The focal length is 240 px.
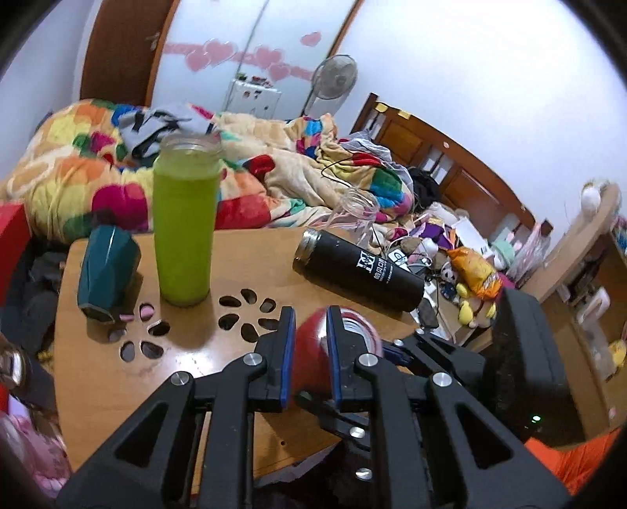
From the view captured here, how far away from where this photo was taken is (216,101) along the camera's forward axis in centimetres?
169.8

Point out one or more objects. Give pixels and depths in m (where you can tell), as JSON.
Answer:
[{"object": "red cup", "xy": [311, 352], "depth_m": 0.132}, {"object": "dark teal cup", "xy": [105, 270]}]

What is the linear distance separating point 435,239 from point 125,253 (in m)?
0.948

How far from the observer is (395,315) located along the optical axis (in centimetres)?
37.7

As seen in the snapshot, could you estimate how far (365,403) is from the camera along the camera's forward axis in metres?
0.064

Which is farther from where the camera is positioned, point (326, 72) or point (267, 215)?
point (326, 72)

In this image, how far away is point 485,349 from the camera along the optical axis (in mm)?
599

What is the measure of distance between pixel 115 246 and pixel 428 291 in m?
0.792

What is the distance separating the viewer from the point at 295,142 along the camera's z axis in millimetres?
1029

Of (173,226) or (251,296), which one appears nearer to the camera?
(173,226)

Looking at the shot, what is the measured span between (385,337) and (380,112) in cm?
164.9

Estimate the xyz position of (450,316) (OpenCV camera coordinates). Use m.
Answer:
(0.511, 0.237, 0.772)

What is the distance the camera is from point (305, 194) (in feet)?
2.367

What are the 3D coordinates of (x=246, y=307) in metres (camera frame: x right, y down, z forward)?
(-0.083, 0.068, 0.286)

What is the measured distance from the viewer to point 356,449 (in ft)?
0.346

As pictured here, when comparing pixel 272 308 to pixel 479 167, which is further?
pixel 479 167

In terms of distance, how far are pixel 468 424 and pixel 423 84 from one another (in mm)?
1769

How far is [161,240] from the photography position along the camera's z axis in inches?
7.47
